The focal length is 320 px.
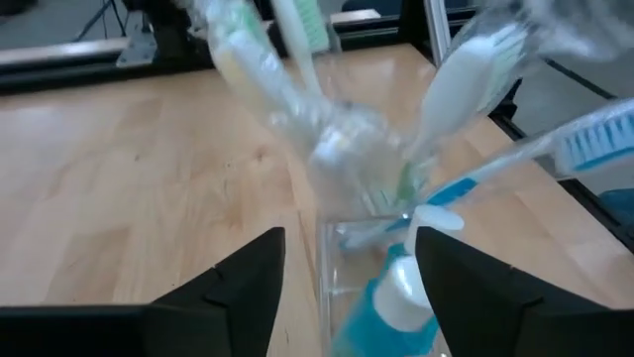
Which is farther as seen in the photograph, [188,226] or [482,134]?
[482,134]

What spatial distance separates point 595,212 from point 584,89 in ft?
6.823

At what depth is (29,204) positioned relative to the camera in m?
0.294

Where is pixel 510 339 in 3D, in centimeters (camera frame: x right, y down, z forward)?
(3.7, 3.0, 6.1)

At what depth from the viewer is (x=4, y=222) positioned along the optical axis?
0.914ft

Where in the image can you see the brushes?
(466, 68)

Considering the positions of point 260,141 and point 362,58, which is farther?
point 362,58

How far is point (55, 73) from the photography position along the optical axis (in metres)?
0.455

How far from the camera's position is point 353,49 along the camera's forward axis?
1.672 ft

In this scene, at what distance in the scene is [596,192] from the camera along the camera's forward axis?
0.275 m

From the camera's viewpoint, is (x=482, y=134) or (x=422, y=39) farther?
(x=422, y=39)

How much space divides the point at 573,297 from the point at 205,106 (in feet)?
1.356

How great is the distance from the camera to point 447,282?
8.4cm

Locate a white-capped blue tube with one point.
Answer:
[390, 303]

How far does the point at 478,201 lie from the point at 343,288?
0.471 ft

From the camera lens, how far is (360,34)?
1.674 feet

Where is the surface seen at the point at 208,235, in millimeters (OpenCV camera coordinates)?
(-91, 44, 262)

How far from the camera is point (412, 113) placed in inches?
14.86
